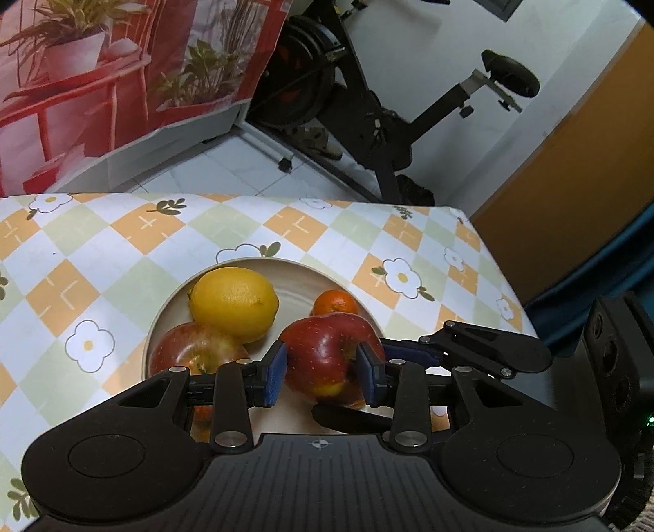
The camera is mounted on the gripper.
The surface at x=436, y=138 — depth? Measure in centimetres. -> I'd estimate 115.6 centimetres.
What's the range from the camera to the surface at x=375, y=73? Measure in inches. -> That's 42.7 inches.
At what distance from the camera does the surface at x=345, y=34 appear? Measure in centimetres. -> That's 81.4 centimetres.
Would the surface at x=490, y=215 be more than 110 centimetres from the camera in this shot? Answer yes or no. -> no
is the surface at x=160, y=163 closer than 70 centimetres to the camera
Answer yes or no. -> no
